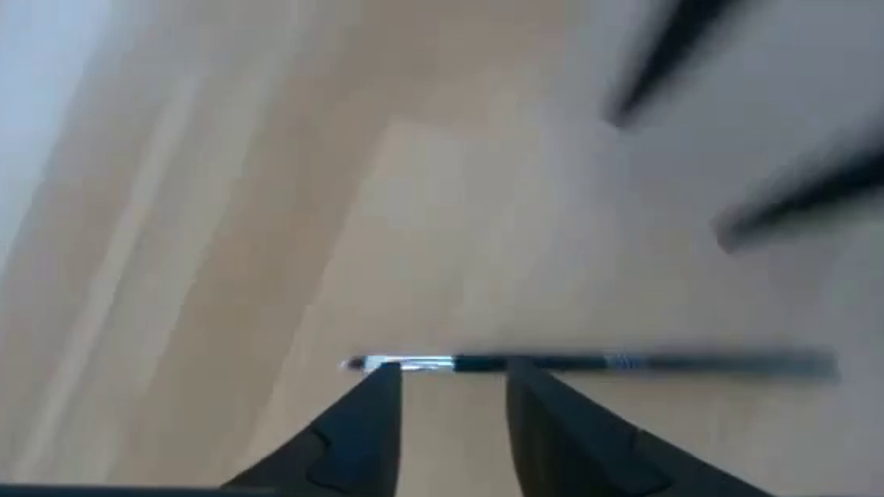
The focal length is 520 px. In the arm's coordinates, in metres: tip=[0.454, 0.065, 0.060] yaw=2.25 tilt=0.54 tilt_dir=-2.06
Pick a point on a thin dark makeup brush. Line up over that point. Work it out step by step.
Thin dark makeup brush: pixel (641, 366)
Spot straight below the gripper: (467, 375)
Error right in the picture ≈ 0.054 m
Error up in the picture ≈ 0.003 m
Picture right, in the arm's axes = (cos(yaw), sin(yaw)) = (cos(2.25), sin(2.25)) = (-0.628, 0.778)
Picture up, in the arm's axes = (-sin(yaw), cos(yaw)) = (-0.778, -0.628)
Move = error right × picture right + error up × picture up = 0.054 × (-0.628, 0.778) + 0.003 × (-0.778, -0.628) = (-0.036, 0.040) m
Target = tip + move = (0.454, 0.065) + (-0.036, 0.040) = (0.418, 0.105) m
Distance to move = √((-0.036)² + 0.040²) = 0.054 m
Lined up before moving (within 0.02 m)? 0.054 ≥ 0.02, so no
